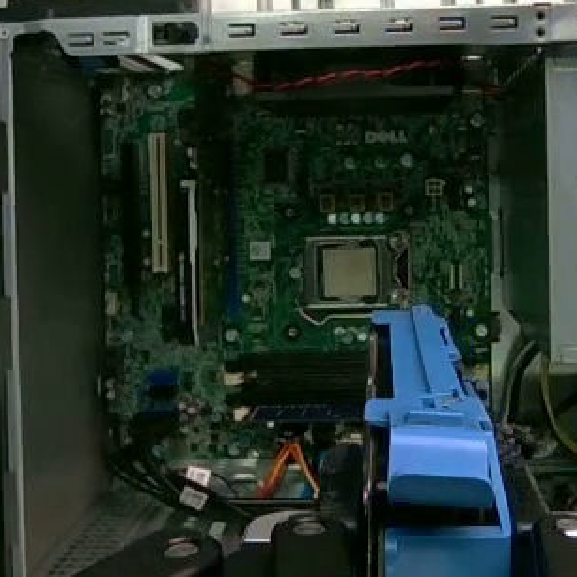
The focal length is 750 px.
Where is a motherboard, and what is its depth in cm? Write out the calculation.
Location: (269, 220)
Edge pixels: (105, 269), (489, 261)
Apparent size = √((489 - 105)² + (269 - 261)²) = 384 px
True size ≈ 24.1 cm
Depth = focal length · true size / apparent size = 750 · 24.1 / 384 = 47.1 cm
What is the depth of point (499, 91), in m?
0.443
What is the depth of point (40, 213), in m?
0.358
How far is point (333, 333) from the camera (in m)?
0.465
